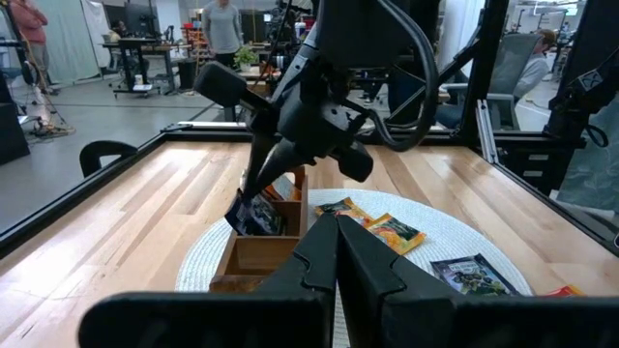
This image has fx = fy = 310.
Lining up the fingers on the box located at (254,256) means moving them 6.9cm to the left and 12.8cm down.
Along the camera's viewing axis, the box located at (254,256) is 31.6cm out.
